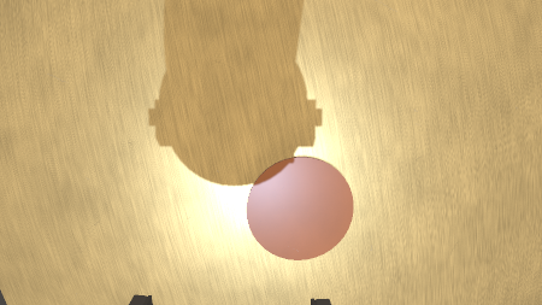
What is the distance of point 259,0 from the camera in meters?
0.272

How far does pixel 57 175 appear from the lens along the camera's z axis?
28.5cm

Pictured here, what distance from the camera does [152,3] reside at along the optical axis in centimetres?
26.8

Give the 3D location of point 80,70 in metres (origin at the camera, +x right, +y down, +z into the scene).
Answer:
(-0.169, -0.073, 0.273)

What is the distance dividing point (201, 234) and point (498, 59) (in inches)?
12.86

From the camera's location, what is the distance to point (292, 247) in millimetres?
298

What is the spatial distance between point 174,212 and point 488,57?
32.8 cm

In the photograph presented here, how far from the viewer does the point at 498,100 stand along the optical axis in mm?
291

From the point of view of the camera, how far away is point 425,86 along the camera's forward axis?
28.6cm

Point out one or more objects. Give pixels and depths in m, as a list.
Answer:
- coaster [300,207]: 0.293 m

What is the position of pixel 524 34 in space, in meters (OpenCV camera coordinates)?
(0.263, -0.121, 0.282)

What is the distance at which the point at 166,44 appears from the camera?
274mm

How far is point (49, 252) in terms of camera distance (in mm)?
295
